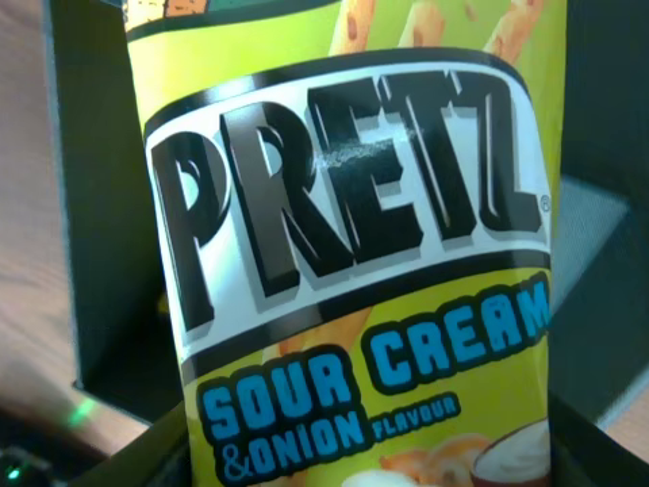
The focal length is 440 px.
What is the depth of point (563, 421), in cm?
6.8
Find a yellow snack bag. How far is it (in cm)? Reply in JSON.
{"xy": [350, 119], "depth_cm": 5.9}
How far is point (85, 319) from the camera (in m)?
0.199
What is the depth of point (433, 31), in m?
0.061
